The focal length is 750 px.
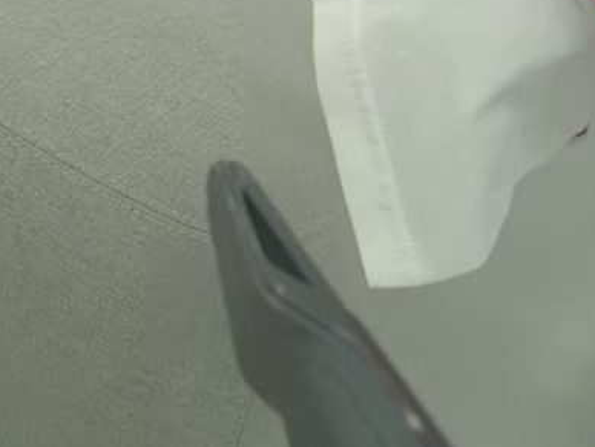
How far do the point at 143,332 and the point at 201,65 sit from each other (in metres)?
0.183

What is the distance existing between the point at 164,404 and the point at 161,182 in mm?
117

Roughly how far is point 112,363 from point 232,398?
6.4 cm

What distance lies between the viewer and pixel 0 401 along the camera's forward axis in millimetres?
424

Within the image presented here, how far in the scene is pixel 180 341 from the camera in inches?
15.13

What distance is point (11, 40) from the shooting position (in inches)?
16.77

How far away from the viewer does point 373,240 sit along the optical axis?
0.280 metres

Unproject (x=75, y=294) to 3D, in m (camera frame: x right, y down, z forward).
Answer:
(-0.113, 0.039, 0.382)

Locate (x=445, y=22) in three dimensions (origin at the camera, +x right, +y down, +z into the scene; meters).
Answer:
(0.047, -0.066, 0.265)

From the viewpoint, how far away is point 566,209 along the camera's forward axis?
1309 mm

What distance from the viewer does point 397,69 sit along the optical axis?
0.269 metres

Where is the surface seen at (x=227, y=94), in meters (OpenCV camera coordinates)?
(-0.041, -0.079, 0.461)

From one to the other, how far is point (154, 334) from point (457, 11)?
0.212 meters

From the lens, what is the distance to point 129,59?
449mm

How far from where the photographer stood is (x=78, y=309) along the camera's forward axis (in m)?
0.384

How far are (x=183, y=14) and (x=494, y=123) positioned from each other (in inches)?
11.94

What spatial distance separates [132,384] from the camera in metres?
0.391

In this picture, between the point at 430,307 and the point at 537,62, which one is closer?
the point at 537,62

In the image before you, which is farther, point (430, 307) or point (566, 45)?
point (430, 307)
